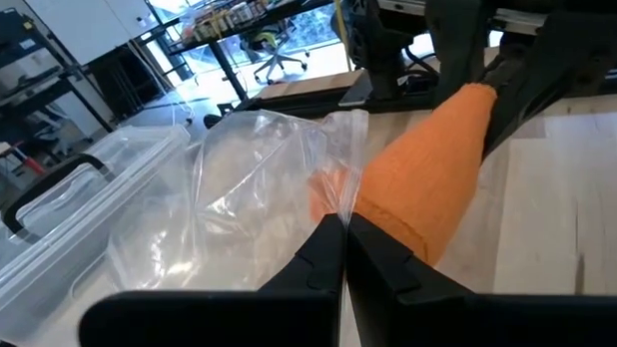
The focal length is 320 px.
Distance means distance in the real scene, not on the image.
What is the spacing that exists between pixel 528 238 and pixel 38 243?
1.402ft

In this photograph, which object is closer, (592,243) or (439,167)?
(439,167)

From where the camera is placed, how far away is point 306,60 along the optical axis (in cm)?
350.7

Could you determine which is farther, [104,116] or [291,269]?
[104,116]

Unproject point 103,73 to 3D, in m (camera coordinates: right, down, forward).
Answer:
(-2.490, -1.216, 3.878)

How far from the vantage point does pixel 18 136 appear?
10.215 ft

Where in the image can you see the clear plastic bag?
(235, 200)

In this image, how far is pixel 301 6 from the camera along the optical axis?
1.769 m

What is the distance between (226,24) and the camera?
2.114 m

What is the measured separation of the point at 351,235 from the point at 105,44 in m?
4.668

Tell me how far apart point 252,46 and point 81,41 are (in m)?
2.029

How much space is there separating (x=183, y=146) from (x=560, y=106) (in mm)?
443

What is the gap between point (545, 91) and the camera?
148mm

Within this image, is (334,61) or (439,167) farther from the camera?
(334,61)

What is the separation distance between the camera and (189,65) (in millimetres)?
4321

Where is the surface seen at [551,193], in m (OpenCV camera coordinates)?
(0.227, 0.019, 0.299)

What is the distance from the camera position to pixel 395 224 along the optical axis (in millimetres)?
100

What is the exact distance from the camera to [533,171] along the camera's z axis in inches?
12.85
